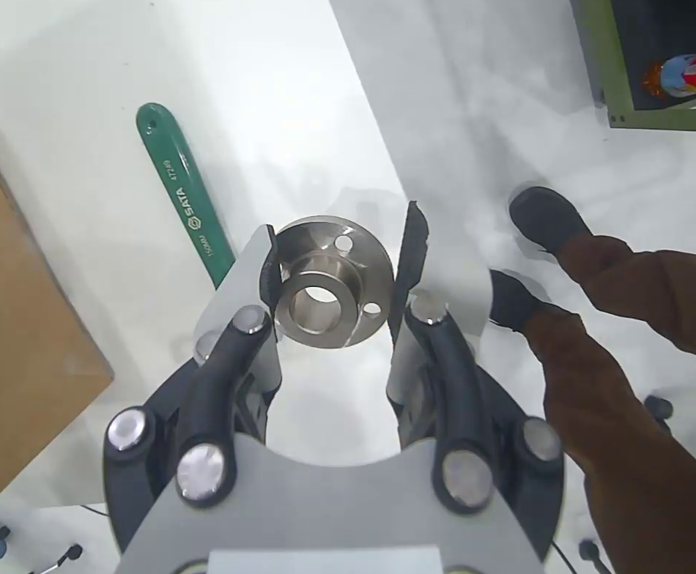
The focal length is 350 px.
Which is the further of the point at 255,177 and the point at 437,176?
the point at 437,176

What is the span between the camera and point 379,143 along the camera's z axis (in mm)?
169

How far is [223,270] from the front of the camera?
20.4 centimetres

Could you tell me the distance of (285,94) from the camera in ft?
0.54

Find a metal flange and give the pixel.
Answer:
(319,308)

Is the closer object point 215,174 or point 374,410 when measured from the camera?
point 215,174

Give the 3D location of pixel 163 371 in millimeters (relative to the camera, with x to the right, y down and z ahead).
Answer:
(-132, 60, 254)

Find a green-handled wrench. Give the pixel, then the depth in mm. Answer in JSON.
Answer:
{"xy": [180, 183], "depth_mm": 184}

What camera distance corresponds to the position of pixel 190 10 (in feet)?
0.50

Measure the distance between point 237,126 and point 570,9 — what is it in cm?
79.6

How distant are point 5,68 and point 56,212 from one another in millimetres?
89

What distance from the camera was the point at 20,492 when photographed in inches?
13.91

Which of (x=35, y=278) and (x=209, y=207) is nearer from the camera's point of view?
(x=209, y=207)

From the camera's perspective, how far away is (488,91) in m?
0.68

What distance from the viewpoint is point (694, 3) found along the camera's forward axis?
18.79 inches

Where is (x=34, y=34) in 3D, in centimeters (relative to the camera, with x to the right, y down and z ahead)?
(-17.6, -13.9, 16.3)

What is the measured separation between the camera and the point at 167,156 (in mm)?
178

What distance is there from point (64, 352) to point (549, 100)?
857 millimetres

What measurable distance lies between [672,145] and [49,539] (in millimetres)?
2699
